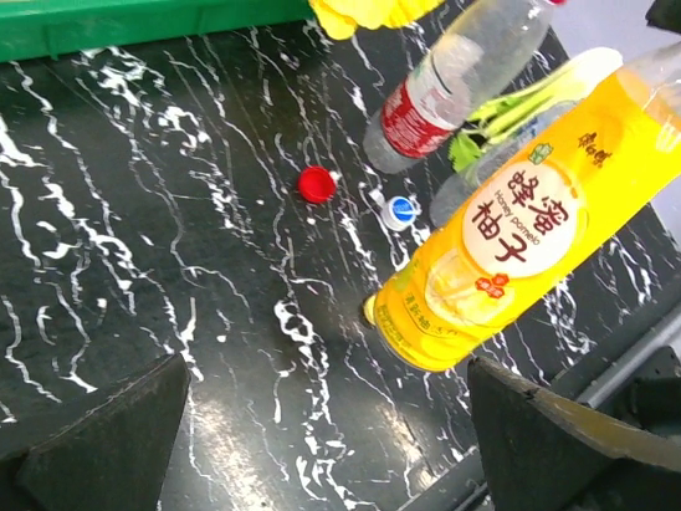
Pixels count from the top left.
Input: Which statement about distance from the camera is true: the red cap near x=316, y=183 is nearer or the orange-yellow juice bottle near x=574, y=185 is nearer?
Output: the orange-yellow juice bottle is nearer
Input: After mirroring the image left-to-right, would the orange-yellow juice bottle near x=574, y=185 sit to the left or right of the red cap near x=316, y=183?
Output: left
Input: Suppose scene points in front of the lens get negative z values. Which object's z is the maximum of the two, the red cap near x=316, y=183 or the orange-yellow juice bottle near x=574, y=185?
Output: the orange-yellow juice bottle
Input: Scanning the image from right to left, is the orange-yellow juice bottle near x=574, y=185 passed before the red cap near x=316, y=183?
Output: yes
